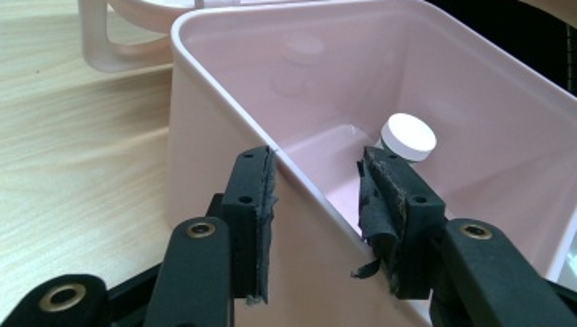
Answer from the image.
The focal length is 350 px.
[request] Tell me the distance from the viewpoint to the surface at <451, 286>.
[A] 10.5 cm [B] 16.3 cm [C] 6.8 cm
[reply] [C]
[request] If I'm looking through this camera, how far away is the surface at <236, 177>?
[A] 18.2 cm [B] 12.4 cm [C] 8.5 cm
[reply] [C]
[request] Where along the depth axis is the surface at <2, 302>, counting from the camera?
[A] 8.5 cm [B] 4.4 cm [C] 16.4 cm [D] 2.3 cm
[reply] [C]
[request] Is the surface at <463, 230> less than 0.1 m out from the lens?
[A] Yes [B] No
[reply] [A]
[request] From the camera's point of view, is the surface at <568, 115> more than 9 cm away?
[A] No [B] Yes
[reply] [B]
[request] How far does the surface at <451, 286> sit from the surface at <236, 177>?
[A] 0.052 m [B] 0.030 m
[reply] [A]
